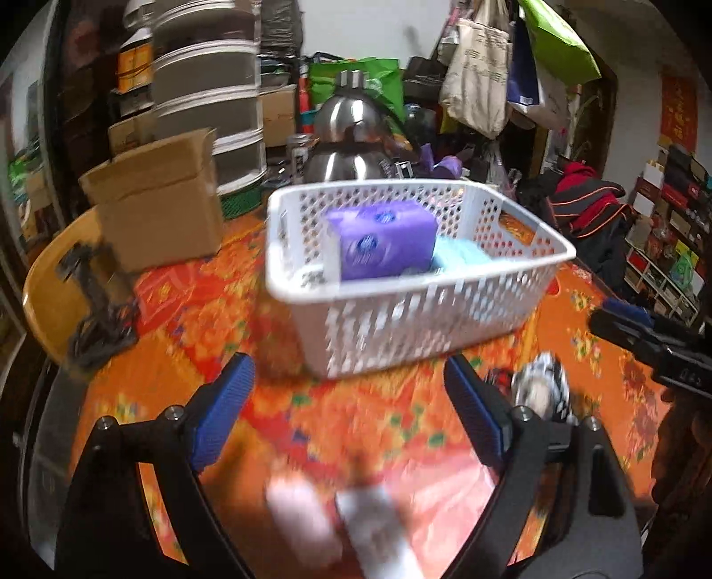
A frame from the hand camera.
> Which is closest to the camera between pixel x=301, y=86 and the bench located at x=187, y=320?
The bench located at x=187, y=320
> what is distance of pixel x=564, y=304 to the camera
About 34.0cm
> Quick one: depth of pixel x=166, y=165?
About 30.3cm
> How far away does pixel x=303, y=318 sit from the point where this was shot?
About 18.5cm
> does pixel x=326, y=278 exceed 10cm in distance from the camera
Yes
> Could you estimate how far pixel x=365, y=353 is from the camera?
About 22.5cm
